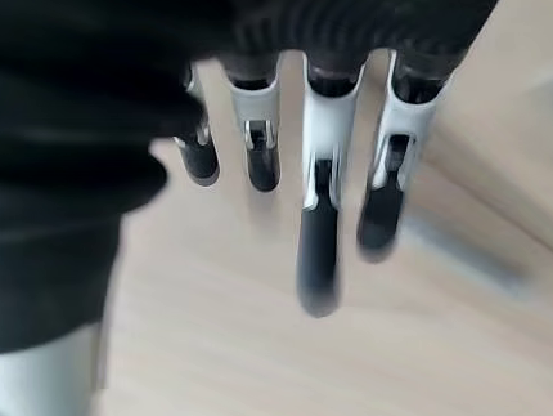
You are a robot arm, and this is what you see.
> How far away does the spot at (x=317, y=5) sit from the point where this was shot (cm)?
About 7.1 centimeters.
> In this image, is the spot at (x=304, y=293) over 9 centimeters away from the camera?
Yes
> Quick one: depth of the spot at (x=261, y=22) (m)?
0.070 meters from the camera.
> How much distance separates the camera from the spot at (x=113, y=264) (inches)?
Its depth is about 2.6 inches.
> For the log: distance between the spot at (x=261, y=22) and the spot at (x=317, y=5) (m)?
~0.009 meters
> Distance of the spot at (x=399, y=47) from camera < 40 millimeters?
No
